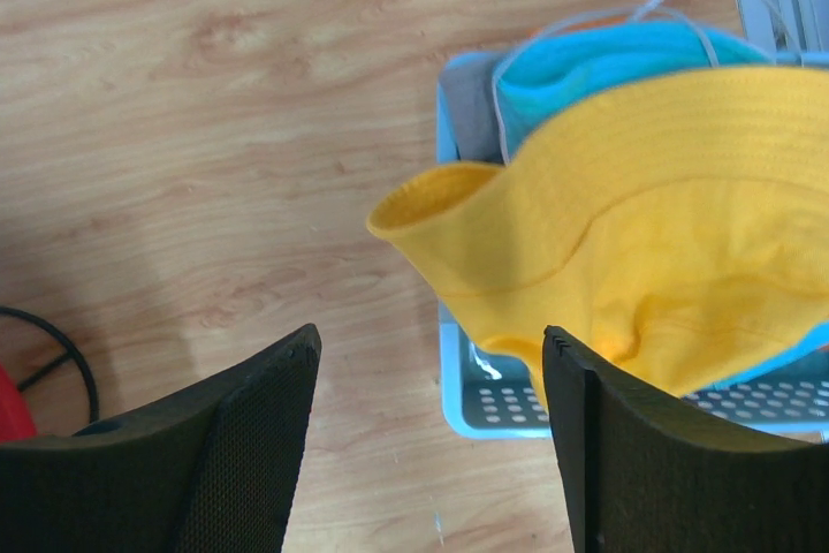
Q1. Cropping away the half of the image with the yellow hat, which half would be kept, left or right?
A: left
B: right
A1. A: left

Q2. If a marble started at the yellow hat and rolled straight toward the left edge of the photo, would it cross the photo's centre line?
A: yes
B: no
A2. A: yes

